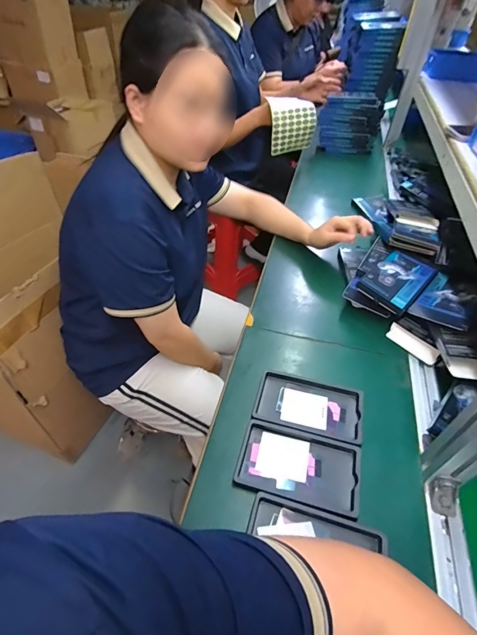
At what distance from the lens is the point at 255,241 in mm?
1578

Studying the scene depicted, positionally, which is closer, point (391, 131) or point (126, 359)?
point (126, 359)

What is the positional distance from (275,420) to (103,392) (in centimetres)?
48.6

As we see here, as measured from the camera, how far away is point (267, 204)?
0.845 meters

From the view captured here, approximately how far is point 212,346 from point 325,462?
22.19 inches

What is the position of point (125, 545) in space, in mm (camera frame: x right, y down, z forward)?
(-57, 115, 174)

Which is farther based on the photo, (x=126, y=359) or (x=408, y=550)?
(x=126, y=359)

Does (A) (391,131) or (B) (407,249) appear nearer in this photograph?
(B) (407,249)

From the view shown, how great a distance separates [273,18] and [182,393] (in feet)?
5.135

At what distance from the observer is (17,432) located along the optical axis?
52.41 inches

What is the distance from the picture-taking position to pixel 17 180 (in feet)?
4.048

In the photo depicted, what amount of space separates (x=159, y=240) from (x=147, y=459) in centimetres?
84.0

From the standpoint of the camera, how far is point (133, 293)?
0.654m

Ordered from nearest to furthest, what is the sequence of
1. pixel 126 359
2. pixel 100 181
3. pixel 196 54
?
pixel 196 54, pixel 100 181, pixel 126 359

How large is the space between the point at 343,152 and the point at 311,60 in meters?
0.724

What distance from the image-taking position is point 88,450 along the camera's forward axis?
1.165 metres

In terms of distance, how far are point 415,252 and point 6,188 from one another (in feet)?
4.358

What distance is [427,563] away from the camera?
40.5 centimetres

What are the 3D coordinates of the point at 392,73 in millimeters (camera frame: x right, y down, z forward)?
(511, -811, 1145)

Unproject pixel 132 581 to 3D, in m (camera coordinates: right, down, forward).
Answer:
(-0.049, 0.124, 0.161)

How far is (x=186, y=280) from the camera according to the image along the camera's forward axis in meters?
0.763

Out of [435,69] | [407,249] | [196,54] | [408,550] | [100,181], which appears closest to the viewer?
[408,550]

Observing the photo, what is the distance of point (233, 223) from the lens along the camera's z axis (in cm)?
148.2
